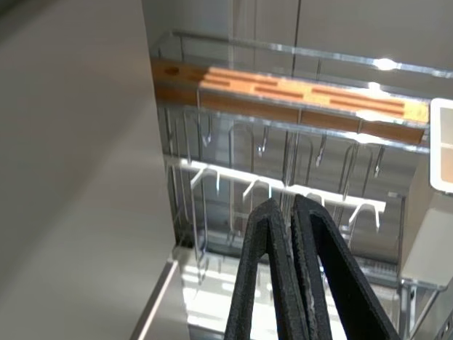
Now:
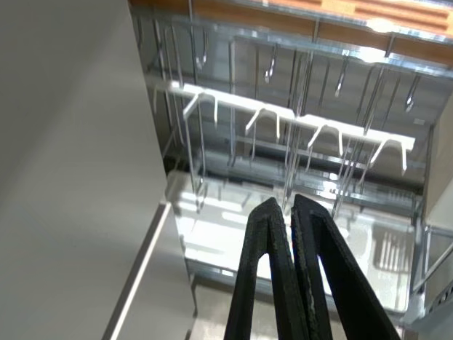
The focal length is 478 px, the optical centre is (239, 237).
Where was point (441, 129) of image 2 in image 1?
[409, 199]
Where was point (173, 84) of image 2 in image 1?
[182, 162]
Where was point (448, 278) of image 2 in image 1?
[431, 337]
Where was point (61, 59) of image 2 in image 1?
[107, 120]
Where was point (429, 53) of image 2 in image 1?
[391, 133]
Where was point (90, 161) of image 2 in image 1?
[119, 203]
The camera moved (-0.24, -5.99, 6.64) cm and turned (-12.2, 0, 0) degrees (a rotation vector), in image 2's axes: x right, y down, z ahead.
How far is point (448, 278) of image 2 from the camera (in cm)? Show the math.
Same point in image 1: (431, 337)
Lens distortion: small
Without the rotation = (431, 337) rotated by (12.2, 0, 0) degrees = (427, 234)
Shift in y = 234 − 278 = -44 px
Pixels from centre = 234 − 237 = -3 px
Depth = (focal length × move down − pixels from centre × move ahead) / shift = (478 × (-5.99) − (-3) × 6.64) / (-44) = (-2863.22 − (-19.92)) / (-44) = -2843.3 / (-44) = 64.6 cm
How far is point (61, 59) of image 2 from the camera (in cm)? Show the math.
Same point in image 1: (107, 120)
Lens distortion: small
Without the rotation = (107, 120) rotated by (12.2, 0, 0) degrees = (96, 4)
Shift in y = 4 − 59 = -55 px
Pixels from centre = 4 − 237 = -233 px
Depth = (focal length × move down − pixels from centre × move ahead) / shift = (478 × (-5.99) − (-233) × 6.64) / (-55) = (-2863.22 − (-1547.12)) / (-55) = -1316.1 / (-55) = 23.9 cm
